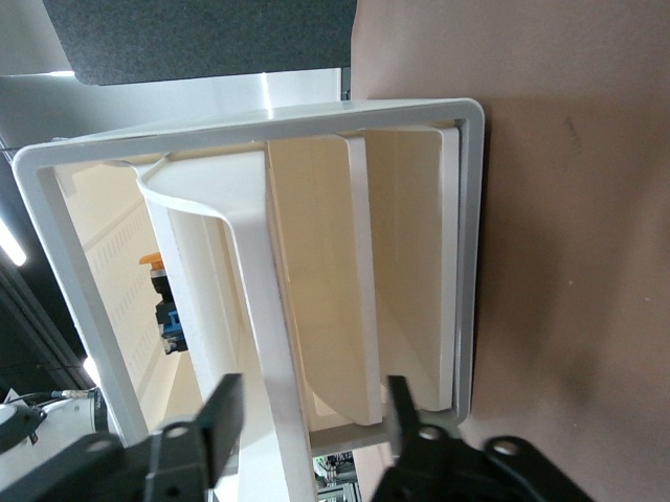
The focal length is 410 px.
What is the current distance between the fingertips and the white handle bar at pixel column 262, row 303? Report lengths in centimeters.
Approximately 5.1cm
